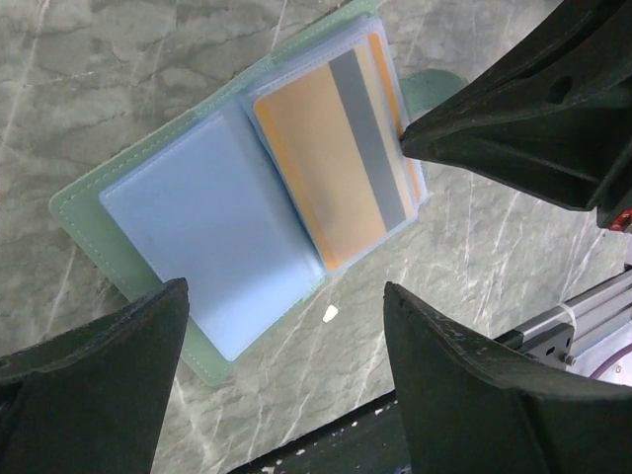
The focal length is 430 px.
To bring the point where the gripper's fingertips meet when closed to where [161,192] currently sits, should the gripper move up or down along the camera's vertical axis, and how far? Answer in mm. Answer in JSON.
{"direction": "up", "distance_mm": 34}

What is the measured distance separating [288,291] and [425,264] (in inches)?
4.30

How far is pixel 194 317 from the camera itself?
0.554ft

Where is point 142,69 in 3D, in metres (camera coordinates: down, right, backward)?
(-0.058, -0.060, -0.146)

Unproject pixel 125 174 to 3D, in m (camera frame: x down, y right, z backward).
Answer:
(-0.021, -0.063, -0.139)

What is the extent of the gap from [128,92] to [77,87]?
0.016 meters

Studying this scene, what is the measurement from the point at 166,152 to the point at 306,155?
0.184 ft

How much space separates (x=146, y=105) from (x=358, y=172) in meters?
0.091

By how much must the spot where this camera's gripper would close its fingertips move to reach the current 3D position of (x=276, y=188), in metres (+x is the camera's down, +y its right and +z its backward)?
(-0.039, -0.006, -0.028)

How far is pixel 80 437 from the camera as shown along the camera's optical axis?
0.076 meters

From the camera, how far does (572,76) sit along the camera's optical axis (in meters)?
0.125

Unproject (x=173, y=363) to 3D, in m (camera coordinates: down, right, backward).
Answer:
(0.039, -0.044, -0.130)

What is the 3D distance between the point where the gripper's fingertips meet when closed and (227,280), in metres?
0.036

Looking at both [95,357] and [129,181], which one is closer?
[95,357]

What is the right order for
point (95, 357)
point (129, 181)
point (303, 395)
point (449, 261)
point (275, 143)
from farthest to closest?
1. point (449, 261)
2. point (303, 395)
3. point (275, 143)
4. point (129, 181)
5. point (95, 357)

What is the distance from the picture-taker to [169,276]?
0.157 meters

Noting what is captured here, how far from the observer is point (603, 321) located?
494 millimetres

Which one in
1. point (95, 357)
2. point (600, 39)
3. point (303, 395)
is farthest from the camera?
point (303, 395)

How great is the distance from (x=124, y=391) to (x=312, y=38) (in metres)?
0.149

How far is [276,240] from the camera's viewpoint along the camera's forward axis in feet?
0.603

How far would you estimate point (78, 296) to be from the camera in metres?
0.152

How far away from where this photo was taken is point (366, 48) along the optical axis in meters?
0.174

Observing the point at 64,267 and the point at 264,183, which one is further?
the point at 264,183

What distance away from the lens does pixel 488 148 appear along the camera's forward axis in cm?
17.6

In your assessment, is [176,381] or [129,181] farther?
[176,381]

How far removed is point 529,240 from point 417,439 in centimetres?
28.2

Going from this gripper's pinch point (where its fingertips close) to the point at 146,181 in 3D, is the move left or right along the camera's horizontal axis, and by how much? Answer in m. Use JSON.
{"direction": "left", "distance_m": 0.047}
